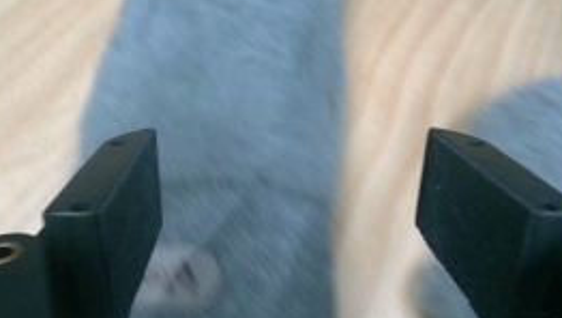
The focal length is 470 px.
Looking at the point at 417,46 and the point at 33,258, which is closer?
the point at 33,258

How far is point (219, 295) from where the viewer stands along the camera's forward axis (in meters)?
0.151

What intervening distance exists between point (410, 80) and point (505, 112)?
3.8 cm

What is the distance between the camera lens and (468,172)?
9.0 cm

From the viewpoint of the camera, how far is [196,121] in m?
0.181

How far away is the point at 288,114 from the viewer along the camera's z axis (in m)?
0.185

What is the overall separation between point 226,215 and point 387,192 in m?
0.059

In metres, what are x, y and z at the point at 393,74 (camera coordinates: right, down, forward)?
(0.047, -0.035, 0.198)

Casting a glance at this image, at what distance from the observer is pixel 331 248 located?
16.1cm

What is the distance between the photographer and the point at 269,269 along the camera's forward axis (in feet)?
0.514

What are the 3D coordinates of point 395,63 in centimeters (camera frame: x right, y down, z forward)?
(4.8, -4.0, 20.1)

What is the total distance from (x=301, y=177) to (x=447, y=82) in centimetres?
7.7

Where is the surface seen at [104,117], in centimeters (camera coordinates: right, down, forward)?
(-6.9, -1.6, 17.9)

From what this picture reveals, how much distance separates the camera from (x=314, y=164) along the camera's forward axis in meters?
0.176

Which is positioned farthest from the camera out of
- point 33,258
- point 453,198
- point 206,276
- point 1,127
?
point 1,127

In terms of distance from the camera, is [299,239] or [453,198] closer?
[453,198]

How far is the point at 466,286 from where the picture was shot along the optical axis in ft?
0.298

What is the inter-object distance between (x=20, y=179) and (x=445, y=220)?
0.146m

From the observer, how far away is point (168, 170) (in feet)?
0.560

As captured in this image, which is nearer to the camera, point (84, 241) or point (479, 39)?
point (84, 241)

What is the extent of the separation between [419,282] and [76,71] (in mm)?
155

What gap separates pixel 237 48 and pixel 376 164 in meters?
0.076

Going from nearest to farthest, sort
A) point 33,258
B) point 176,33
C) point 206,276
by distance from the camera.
point 33,258, point 206,276, point 176,33
